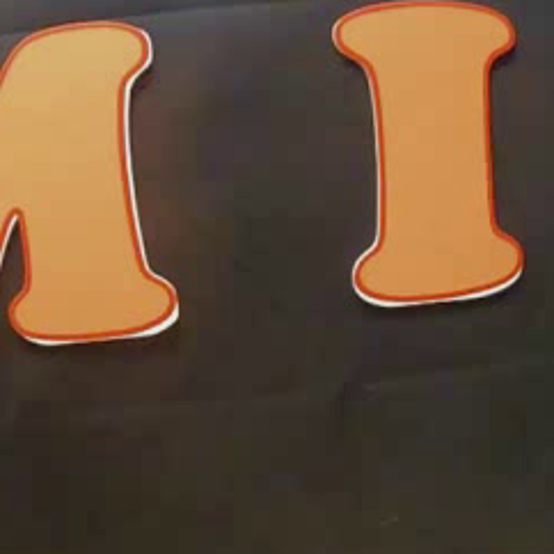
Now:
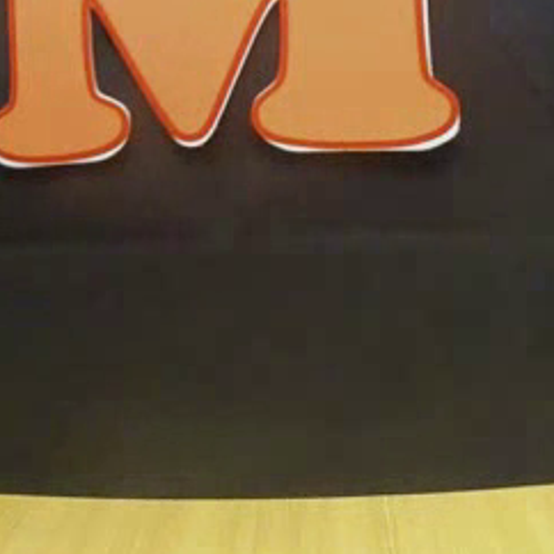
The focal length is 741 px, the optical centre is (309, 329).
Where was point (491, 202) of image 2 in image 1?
[223, 372]
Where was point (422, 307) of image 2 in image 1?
[182, 463]
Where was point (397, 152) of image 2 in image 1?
[131, 338]
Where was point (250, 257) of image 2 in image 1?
[31, 430]
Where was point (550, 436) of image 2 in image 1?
out of view
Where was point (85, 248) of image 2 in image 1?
out of view
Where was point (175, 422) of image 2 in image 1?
out of view
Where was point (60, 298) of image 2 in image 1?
out of view
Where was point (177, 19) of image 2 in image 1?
out of view
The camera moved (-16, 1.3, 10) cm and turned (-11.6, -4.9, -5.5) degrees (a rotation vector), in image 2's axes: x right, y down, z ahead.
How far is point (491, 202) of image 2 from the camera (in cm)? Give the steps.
Match in image 1: (223, 372)
Lens distortion: too large to triangulate
Depth ≈ 56.1 cm
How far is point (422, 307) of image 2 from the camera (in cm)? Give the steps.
Match in image 1: (182, 463)
Lens distortion: too large to triangulate
Depth ≈ 60.9 cm
